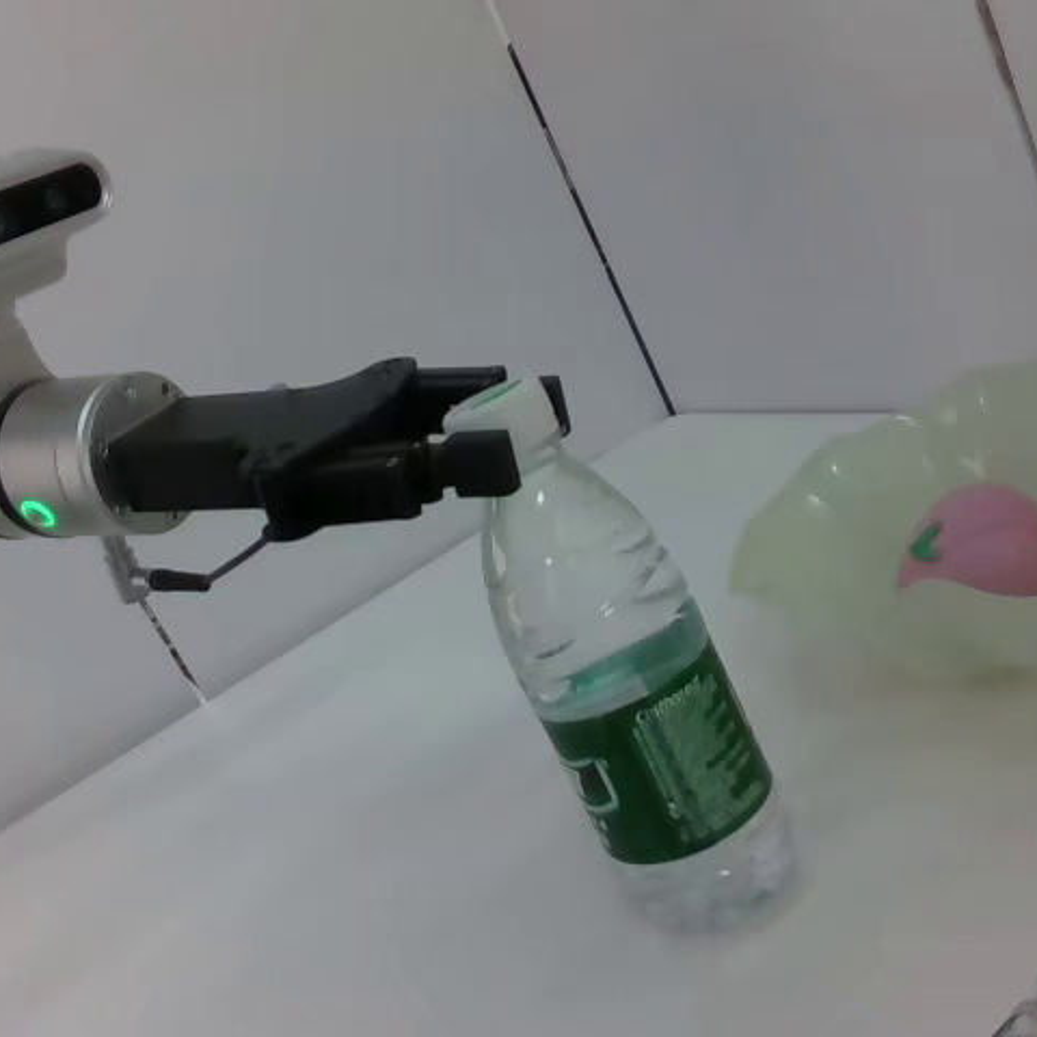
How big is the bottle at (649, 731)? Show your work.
Actual size ~ 18.6 cm
Endpoints: (489, 392), (739, 921)
Size in the image = sqrt((739 - 489)**2 + (921 - 392)**2) = 585 px
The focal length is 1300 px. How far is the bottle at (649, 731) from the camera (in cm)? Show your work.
Depth = focal length * actual size / size in the image = 1300 * 18.6 / 585 = 41.3 cm
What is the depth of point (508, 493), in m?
0.377
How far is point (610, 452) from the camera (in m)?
0.978
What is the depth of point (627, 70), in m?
0.799
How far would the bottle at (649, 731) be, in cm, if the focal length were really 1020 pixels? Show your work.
Depth = focal length * actual size / size in the image = 1020 * 18.6 / 585 = 32.4 cm
